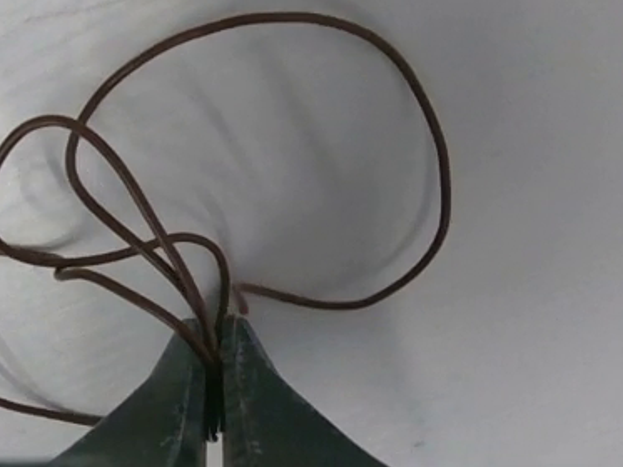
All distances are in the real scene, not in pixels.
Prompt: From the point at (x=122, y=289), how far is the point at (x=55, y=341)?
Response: 2.0 cm.

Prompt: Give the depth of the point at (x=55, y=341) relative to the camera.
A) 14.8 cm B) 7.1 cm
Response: A)

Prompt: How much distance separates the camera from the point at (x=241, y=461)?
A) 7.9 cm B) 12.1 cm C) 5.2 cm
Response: A)

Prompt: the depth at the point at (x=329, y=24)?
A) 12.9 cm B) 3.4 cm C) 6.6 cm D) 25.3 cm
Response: A)

